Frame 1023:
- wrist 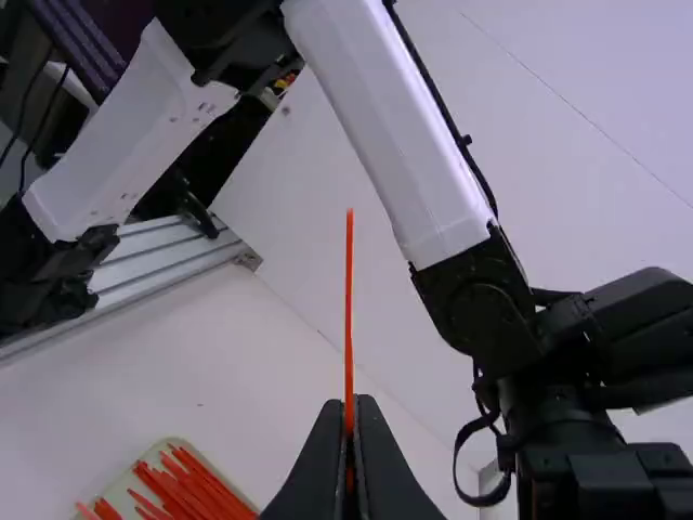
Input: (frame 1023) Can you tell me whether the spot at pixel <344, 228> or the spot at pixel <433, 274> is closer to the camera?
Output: spot at pixel <433, 274>
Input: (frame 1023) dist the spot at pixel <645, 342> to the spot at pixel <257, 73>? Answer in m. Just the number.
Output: 0.295
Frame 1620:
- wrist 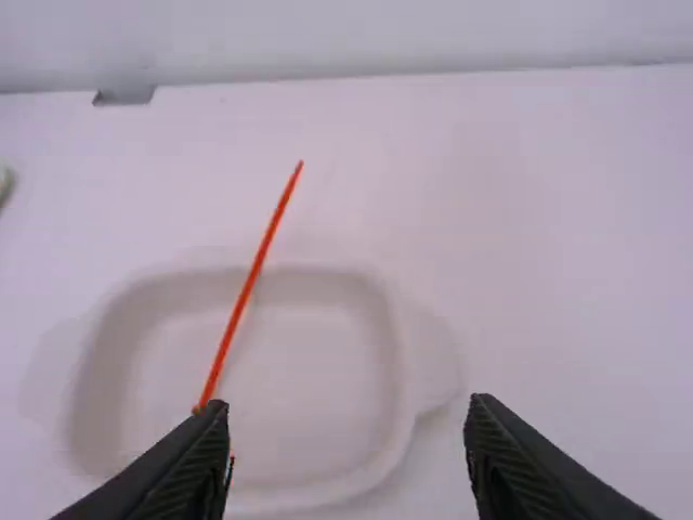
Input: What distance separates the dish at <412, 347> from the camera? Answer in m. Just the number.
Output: 0.247
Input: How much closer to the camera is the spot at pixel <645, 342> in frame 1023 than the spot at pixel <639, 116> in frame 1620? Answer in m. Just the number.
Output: 0.191
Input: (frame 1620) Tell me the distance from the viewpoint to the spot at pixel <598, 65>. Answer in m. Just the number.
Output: 0.471
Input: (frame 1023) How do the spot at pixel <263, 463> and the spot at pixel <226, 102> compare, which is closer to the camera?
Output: spot at pixel <226, 102>
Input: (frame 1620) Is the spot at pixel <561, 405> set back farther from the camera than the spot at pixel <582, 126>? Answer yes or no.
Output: no
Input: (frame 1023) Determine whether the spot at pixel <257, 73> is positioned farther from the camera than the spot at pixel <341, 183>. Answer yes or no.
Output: no
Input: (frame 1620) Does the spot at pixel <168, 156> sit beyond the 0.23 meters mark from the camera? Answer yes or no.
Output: yes
